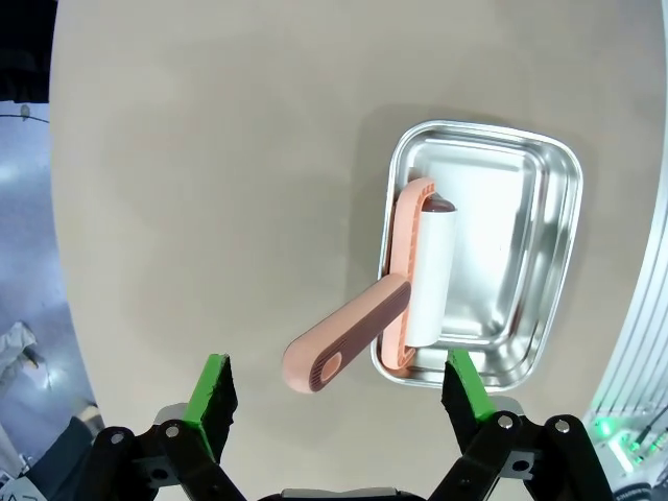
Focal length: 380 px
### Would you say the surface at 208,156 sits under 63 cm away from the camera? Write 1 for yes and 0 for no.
1

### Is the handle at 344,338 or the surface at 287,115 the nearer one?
It looks like the handle at 344,338 is nearer.

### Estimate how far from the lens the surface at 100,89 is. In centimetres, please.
Close to 28.7 cm.

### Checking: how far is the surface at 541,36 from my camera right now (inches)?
Looks like 8.9 in.

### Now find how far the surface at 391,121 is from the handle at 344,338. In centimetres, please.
The distance is about 16.7 cm.

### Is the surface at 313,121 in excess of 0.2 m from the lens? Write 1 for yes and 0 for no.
1

